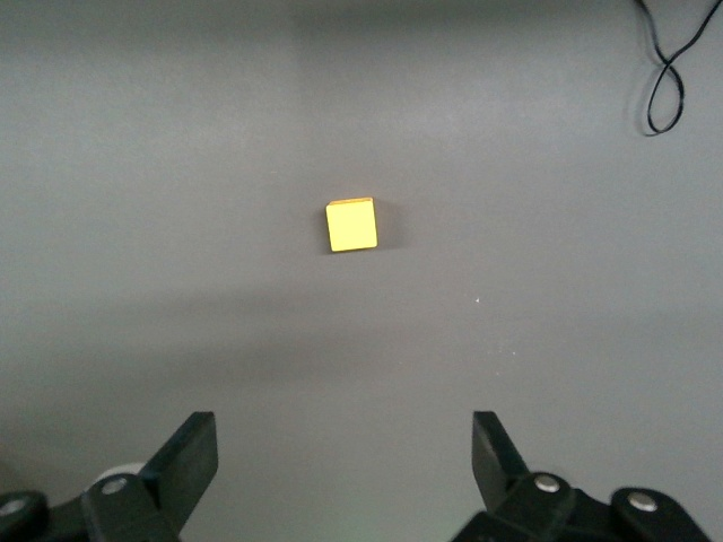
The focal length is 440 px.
block position in the image	(350, 225)
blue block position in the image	not in this picture
